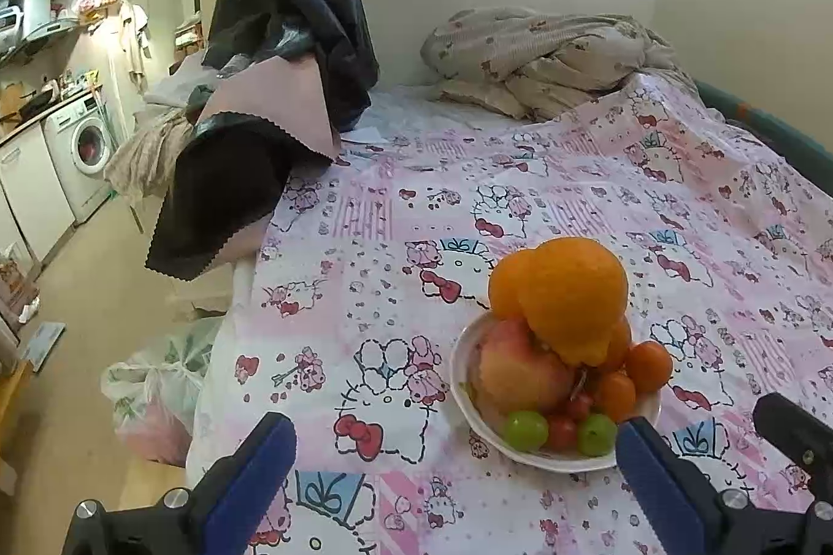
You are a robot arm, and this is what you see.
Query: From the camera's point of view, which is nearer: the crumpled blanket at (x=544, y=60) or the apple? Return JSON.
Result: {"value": "apple"}
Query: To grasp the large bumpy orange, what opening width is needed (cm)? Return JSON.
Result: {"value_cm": 8.2}
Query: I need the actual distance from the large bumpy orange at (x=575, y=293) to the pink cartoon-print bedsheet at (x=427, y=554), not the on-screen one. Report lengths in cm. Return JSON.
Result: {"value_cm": 20.6}
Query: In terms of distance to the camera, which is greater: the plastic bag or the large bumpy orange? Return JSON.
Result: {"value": "plastic bag"}
